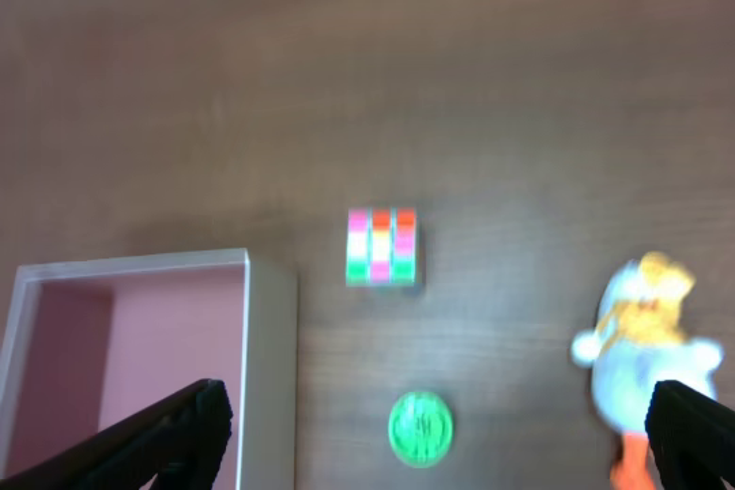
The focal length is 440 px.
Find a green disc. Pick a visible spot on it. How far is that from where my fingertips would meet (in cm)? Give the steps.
Where the fingertips would meet: at (430, 405), depth ≈ 9.5 cm
Green disc: at (422, 423), depth ≈ 34.2 cm
Ahead = object depth - fingertip depth = 34.2 - 9.5 = 24.7 cm
Right of the fingertips ≈ -0.7 cm
Down from the fingertips ≈ 10.6 cm
Distance = √(ahead² + right² + down²) = √(24.7² + (-0.7)² + 10.6²) = 26.9 cm
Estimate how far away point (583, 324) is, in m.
0.37
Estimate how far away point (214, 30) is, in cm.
49.6
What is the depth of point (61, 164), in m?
0.48
